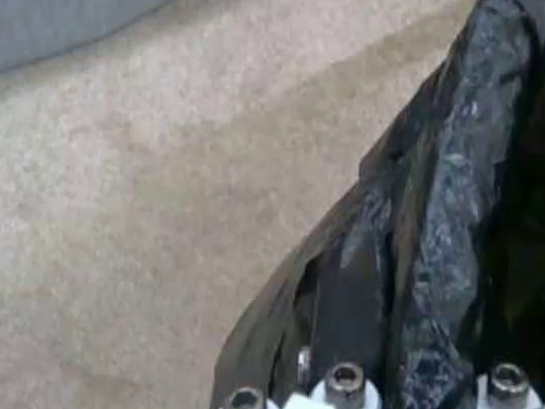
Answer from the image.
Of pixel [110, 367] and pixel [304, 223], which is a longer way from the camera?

pixel [304, 223]

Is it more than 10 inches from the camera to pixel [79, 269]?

yes

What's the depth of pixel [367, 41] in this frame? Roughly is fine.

about 25 inches

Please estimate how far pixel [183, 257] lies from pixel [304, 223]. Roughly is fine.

about 5 inches

